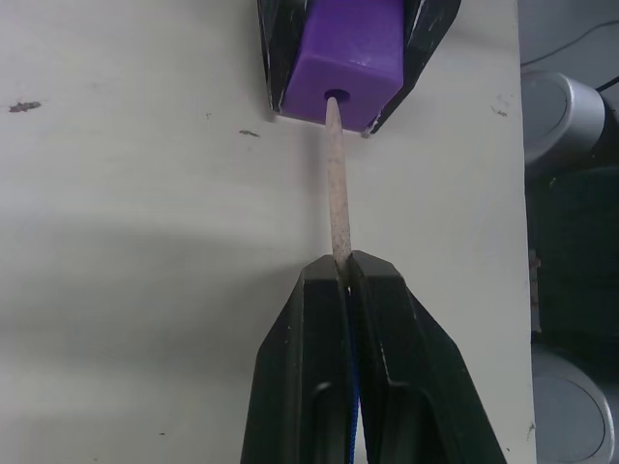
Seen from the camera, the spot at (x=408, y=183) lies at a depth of 12.8 cm.
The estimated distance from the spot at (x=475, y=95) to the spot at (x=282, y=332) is 12.5 cm.
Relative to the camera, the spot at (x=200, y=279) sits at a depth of 10.3 cm.
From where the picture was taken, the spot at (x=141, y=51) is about 11.4 cm away.
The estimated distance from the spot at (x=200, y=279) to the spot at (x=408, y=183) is 7.4 cm.
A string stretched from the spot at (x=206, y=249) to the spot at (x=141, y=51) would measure 6.4 cm.
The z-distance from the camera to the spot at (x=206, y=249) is 10.6 cm.
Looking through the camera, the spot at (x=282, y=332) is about 6.9 cm away.
